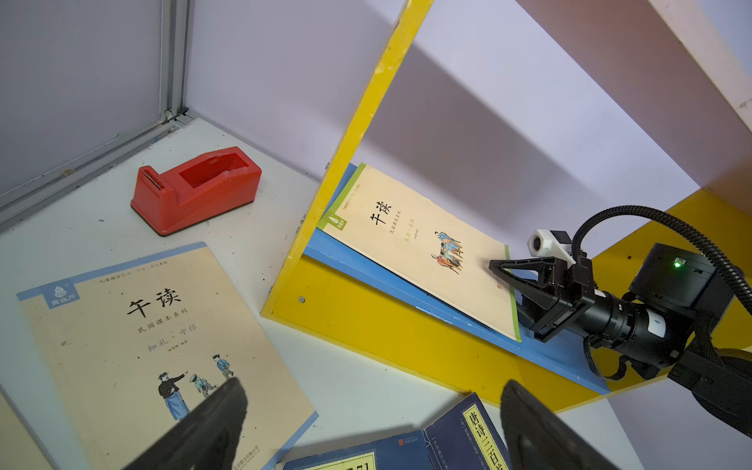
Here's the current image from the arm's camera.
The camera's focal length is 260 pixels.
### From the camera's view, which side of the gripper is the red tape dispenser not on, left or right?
right

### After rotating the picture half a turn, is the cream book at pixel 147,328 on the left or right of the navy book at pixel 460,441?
right

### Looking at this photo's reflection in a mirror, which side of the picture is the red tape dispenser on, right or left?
right

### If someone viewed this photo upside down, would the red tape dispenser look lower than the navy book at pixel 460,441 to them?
yes

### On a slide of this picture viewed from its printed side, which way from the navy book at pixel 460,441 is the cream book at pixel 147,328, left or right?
left

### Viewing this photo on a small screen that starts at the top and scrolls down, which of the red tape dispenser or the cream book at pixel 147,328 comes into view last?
the cream book

